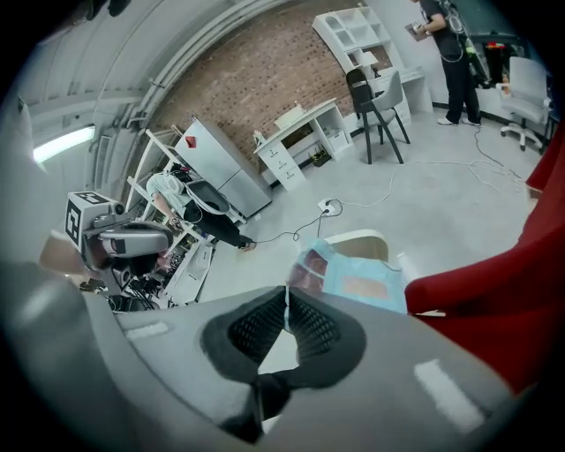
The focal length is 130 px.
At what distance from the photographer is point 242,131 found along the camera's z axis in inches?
71.88

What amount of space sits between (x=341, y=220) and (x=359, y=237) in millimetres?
901

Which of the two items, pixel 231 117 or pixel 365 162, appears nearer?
pixel 365 162

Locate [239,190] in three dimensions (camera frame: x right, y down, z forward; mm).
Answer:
(-649, -460, 1834)

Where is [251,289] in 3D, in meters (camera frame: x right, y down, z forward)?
(-0.315, 0.630, 1.152)

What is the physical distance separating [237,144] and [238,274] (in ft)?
6.46

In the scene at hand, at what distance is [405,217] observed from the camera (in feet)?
2.31

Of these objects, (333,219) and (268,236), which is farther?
(268,236)

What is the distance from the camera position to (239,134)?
72.99 inches

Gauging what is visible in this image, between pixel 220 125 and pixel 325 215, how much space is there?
210.8 cm

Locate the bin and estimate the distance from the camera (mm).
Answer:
(354, 239), 212 mm

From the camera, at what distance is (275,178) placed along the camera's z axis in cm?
237.7

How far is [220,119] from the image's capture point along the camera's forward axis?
1666 millimetres

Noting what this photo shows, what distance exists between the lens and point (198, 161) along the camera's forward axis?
4.895 ft

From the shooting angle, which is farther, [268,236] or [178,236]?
[178,236]

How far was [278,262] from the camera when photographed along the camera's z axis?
1.17m

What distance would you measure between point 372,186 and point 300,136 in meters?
1.46

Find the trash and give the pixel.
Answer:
(358, 284)

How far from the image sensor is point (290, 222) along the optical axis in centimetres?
143.5
